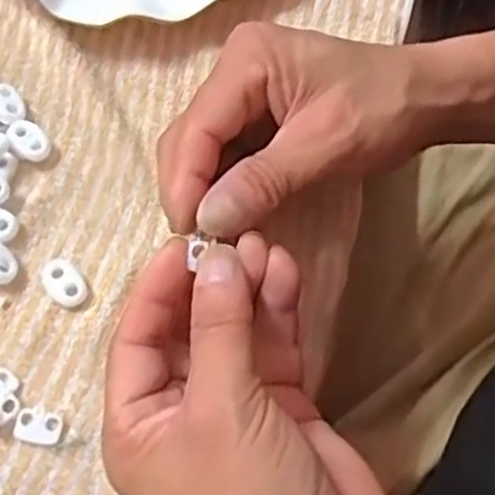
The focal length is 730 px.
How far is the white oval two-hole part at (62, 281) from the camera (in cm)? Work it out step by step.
Endpoints: (45, 264), (83, 305)
Physical size ≈ 2.5 cm
Size in the image = √((83 − 45)² + (305 − 264)²) = 56 px
Distance from the camera = focal length × physical size / size in the image = 730 × 2.5 / 56 = 32.6 cm
